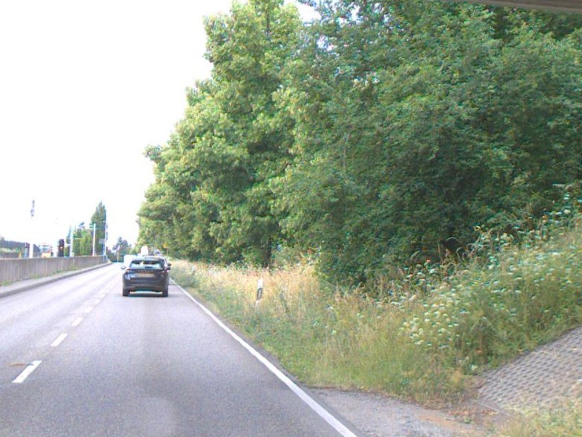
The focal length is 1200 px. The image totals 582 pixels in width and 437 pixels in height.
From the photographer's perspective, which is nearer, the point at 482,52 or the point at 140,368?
the point at 140,368

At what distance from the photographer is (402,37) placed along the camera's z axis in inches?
917

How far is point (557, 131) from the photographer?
20327mm

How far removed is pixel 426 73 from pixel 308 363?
539 centimetres

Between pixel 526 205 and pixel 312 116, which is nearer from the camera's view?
pixel 526 205

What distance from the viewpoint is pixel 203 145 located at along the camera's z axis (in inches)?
1541

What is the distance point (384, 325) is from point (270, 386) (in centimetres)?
320

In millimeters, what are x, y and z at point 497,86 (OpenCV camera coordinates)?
(3448, -2104, 20586)

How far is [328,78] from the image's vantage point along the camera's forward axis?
73.2ft

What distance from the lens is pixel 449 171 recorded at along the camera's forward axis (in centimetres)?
2120

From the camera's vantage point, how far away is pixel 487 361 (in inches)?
634

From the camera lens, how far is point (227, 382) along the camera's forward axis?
48.7 feet

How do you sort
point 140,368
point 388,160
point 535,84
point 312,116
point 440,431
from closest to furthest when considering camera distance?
point 440,431 < point 140,368 < point 535,84 < point 388,160 < point 312,116

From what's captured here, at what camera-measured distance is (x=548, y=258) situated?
1685 centimetres

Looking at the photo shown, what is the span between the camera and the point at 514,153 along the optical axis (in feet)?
67.3

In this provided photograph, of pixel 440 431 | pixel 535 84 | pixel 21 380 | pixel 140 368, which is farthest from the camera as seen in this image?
pixel 535 84

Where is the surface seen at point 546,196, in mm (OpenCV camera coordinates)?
(4290, -345, 20713)

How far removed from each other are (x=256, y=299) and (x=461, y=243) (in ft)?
26.8

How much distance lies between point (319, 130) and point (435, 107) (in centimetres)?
476

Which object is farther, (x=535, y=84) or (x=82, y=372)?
(x=535, y=84)

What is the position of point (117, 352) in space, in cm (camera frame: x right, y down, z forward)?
(-280, 206, 1921)

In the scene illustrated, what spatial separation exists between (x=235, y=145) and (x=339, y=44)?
18123mm

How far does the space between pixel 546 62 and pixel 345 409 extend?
936 centimetres
